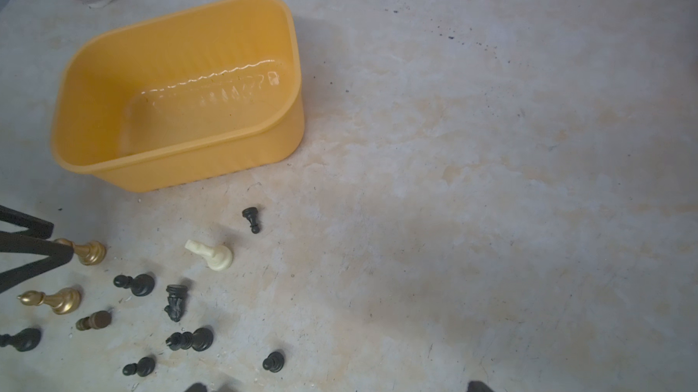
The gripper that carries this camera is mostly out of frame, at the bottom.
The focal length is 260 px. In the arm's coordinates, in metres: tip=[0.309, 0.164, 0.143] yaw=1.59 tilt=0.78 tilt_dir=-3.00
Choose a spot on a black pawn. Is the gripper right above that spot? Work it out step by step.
Black pawn: at (139, 285)
Spot straight below the gripper: (359, 350)
Gap right in the image ~ -0.210 m
Gap up in the image ~ 0.052 m
Image right, in the arm's axes = (cos(yaw), sin(yaw)) = (cos(1.59), sin(1.59)) = (-0.019, 1.000)
Image up, in the arm's axes = (-sin(yaw), cos(yaw)) = (-1.000, -0.019)
Move = gap right * image right + gap up * image up = -0.210 * (-0.019, 1.000) + 0.052 * (-1.000, -0.019) = (-0.048, -0.211) m
Goal = tip + move = (0.309, 0.164) + (-0.048, -0.211) = (0.261, -0.047) m
Distance to move = sqrt((-0.048)**2 + (-0.211)**2) = 0.216 m
Lined up (within 0.02 m)? 0.216 >= 0.02, so no
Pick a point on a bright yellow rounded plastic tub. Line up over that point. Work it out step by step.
Bright yellow rounded plastic tub: at (178, 103)
Spot straight below the gripper: (359, 350)
Gap right in the image ~ -0.216 m
Gap up in the image ~ 0.259 m
Image right, in the arm's axes = (cos(yaw), sin(yaw)) = (cos(1.59), sin(1.59)) = (-0.019, 1.000)
Image up, in the arm's axes = (-sin(yaw), cos(yaw)) = (-1.000, -0.019)
Move = gap right * image right + gap up * image up = -0.216 * (-0.019, 1.000) + 0.259 * (-1.000, -0.019) = (-0.255, -0.221) m
Goal = tip + move = (0.309, 0.164) + (-0.255, -0.221) = (0.054, -0.057) m
Distance to move = sqrt((-0.255)**2 + (-0.221)**2) = 0.337 m
Lined up before moving (within 0.02 m)? 0.337 >= 0.02, so no
